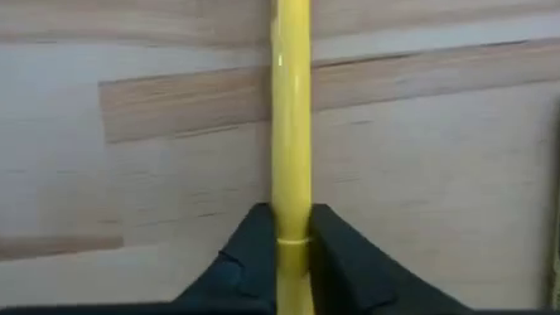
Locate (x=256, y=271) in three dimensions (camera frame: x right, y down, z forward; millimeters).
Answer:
(-4, 19, 69)

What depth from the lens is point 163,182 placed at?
0.101m

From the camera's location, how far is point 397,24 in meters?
0.102

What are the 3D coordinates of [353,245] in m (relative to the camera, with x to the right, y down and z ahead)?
(0.014, 0.017, 0.081)

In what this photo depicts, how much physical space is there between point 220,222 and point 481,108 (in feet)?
0.239

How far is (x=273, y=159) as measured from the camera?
0.098 metres

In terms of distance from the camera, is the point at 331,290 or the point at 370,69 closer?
the point at 331,290

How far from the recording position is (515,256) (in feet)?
0.367

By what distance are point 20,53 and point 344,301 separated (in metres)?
0.092

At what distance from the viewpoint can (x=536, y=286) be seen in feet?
0.372

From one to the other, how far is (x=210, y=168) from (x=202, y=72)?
24mm

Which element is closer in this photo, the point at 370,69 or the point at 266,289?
the point at 266,289

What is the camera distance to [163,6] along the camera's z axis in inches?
3.80

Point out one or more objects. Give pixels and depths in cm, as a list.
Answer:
- yellow pencil (290, 88): 9.6 cm

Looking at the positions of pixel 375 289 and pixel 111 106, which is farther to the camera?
pixel 111 106

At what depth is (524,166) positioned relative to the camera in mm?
109

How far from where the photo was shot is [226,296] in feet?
0.198
